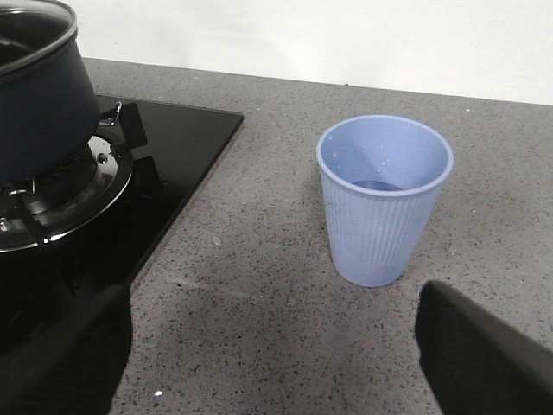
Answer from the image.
Q: With pixel x growing to the right, is the x of the ribbed light blue cup minus the x of the metal-rimmed lid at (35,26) negative or positive?
A: positive
Q: Which of the ribbed light blue cup or the metal-rimmed lid leaves more empty space between itself and the bottom of the image?
A: the metal-rimmed lid
Q: If the metal-rimmed lid stays put and the ribbed light blue cup is nudged sideways toward it, is the ribbed light blue cup nudged right or left?
A: left
